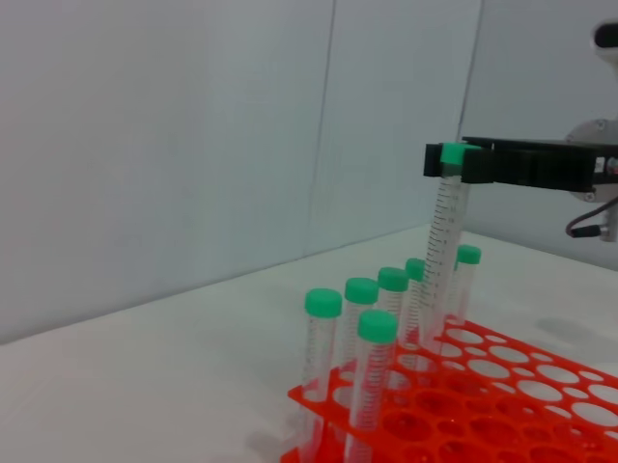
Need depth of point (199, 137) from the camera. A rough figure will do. 579 mm
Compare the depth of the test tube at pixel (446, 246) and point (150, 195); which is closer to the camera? the test tube at pixel (446, 246)
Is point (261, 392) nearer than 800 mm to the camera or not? yes
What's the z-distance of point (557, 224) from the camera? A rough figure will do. 941 mm
